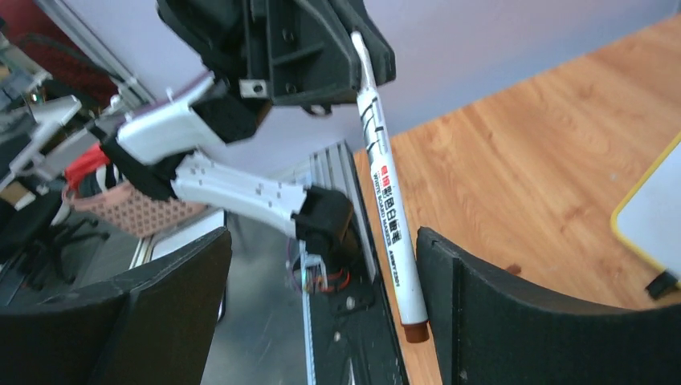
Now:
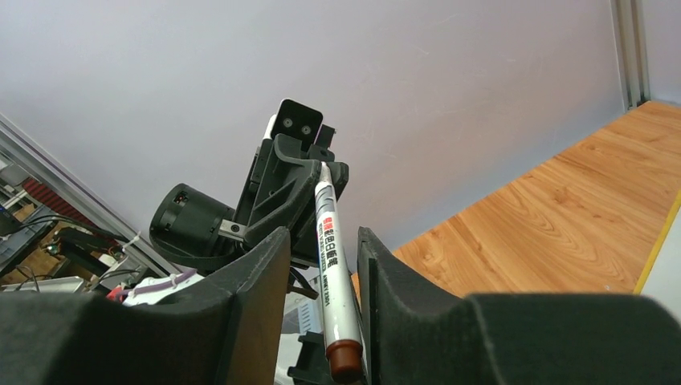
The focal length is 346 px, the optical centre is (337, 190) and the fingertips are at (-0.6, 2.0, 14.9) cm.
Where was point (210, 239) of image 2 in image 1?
[226, 22]
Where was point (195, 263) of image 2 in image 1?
[211, 55]
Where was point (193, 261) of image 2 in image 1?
[209, 51]
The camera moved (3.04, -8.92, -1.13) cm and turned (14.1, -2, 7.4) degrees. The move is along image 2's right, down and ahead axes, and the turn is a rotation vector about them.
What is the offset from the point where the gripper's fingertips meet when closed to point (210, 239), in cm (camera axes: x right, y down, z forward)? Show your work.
Match in image 1: (226, 22)
Lens distortion: small
With the camera's turn undone = (226, 22) rotated by (-14.1, 2, -7.4) degrees = (233, 132)
Shift in y = 132 − 239 = -107 px
Pixels from centre = 132 − 190 = -58 px
Depth = (focal length × move down − pixels from centre × move ahead) / shift = (346 × (-8.92) − (-58) × (-1.13)) / (-107) = (-3086.32 − 65.54) / (-107) = -3151.86 / (-107) = 29.5 cm
Right of the camera = (x − centre x) × depth / focal length = (210 − 337) × 29.5 / 346 = -10.8 cm
Down from the camera = (y − centre y) × depth / focal length = (239 − 190) × 29.5 / 346 = 4.2 cm
Offset = (right, down, depth) − fingertips = (-10.8, 4.2, 29.5) − (-0.6, 2.0, 14.9) = (-10.2, 2.2, 14.6) cm
Between the fingers? no
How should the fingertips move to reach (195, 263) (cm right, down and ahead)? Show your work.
Match in image 1: (211, 55)
Lens distortion: small
With the camera's turn undone = (211, 55) rotated by (-14.1, 2, -7.4) degrees = (221, 162)
Shift in y = 162 − 263 = -101 px
Pixels from centre = 162 − 190 = -28 px
Depth = (focal length × move down − pixels from centre × move ahead) / shift = (346 × (-8.92) − (-28) × (-1.13)) / (-101) = (-3086.32 − 31.64) / (-101) = -3117.96 / (-101) = 30.9 cm
Right of the camera = (x − centre x) × depth / focal length = (195 − 337) × 30.9 / 346 = -12.7 cm
Down from the camera = (y − centre y) × depth / focal length = (263 − 190) × 30.9 / 346 = 6.5 cm
Offset = (right, down, depth) − fingertips = (-12.7, 6.5, 30.9) − (-0.6, 2.0, 14.9) = (-12.1, 4.5, 16.0) cm
Between the fingers? no
